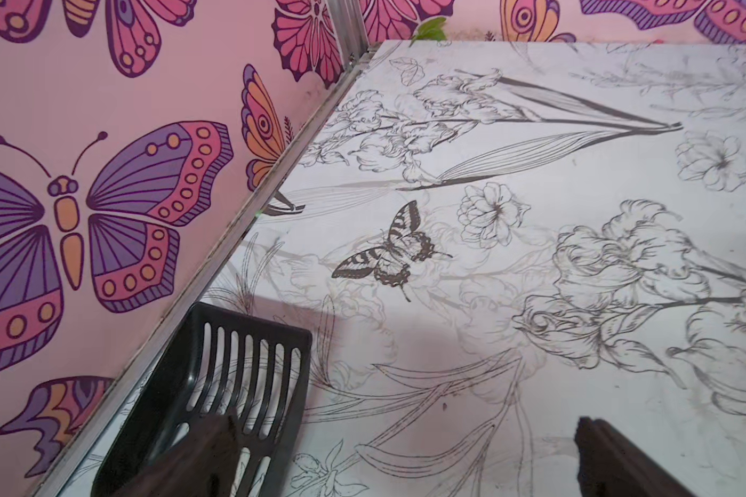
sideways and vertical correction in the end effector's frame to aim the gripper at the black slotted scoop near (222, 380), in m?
Aligning the claw with the black slotted scoop near (222, 380) in the gripper frame takes 0.123 m to the left and 0.100 m down.
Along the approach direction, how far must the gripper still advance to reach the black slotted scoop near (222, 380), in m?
It's 0.108 m.
